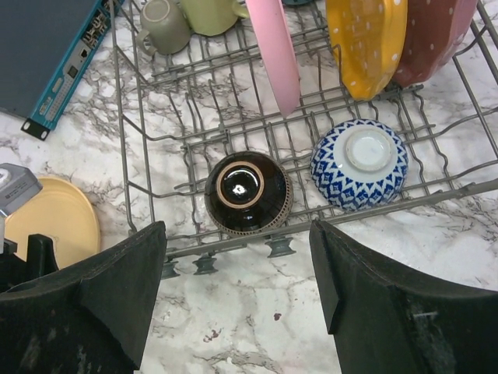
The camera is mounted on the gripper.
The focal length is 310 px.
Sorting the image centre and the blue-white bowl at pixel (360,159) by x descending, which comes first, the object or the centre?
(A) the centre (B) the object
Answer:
B
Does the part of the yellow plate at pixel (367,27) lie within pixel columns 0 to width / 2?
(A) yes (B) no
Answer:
B
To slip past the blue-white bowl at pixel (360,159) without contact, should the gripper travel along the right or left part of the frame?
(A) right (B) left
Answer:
B
